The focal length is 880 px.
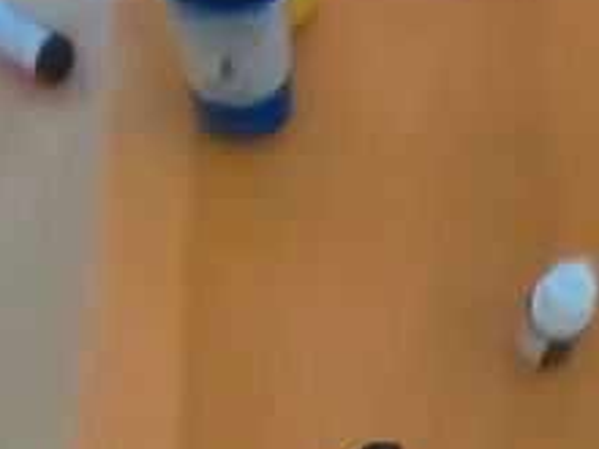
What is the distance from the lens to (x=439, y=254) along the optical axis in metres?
0.29

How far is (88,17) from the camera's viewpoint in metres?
0.35

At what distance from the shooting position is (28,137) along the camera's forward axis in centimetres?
31.9

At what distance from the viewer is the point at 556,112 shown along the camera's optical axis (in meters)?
0.32

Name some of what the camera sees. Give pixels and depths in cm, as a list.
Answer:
- small white-capped bottle [556, 314]: 23.9 cm

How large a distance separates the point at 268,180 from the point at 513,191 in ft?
0.28

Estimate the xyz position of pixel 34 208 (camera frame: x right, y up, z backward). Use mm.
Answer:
(-85, 4, -305)

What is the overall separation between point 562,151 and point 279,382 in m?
0.13

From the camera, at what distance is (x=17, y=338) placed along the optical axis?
281 mm

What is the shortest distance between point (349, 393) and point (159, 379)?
0.188 feet

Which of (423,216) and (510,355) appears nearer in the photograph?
(510,355)

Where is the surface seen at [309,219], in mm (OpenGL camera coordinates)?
(4, 1, -299)

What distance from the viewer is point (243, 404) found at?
26.6 centimetres

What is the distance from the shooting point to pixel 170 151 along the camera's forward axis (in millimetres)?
315

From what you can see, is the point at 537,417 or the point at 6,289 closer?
the point at 537,417

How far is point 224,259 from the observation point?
0.957ft

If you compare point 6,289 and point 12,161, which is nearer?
point 6,289

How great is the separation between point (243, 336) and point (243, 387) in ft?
0.06
